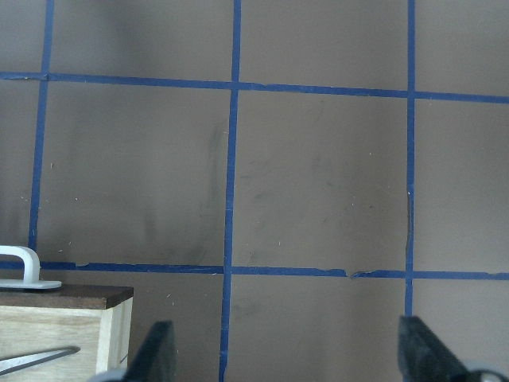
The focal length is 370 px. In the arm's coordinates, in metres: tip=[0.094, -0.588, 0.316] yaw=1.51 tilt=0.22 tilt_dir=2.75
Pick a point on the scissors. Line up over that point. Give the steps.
Scissors: at (18, 362)
Where the gripper would land: (251, 262)
Error right in the picture ≈ -0.220 m
Error up in the picture ≈ -0.073 m
Picture right, in the arm's axes = (cos(yaw), sin(yaw)) = (cos(1.51), sin(1.51)) = (0.061, 0.998)
Picture up, in the arm's axes = (-sin(yaw), cos(yaw)) = (-0.998, 0.061)
Move = error right × picture right + error up × picture up = -0.220 × (0.061, 0.998) + (-0.073) × (-0.998, 0.061) = (0.059, -0.224) m
New position = tip + move = (0.094, -0.588) + (0.059, -0.224) = (0.153, -0.812) m
Distance to move = √(0.059² + (-0.224)²) = 0.232 m
Lined up already (within 0.02 m)? 0.232 ≥ 0.02, so no
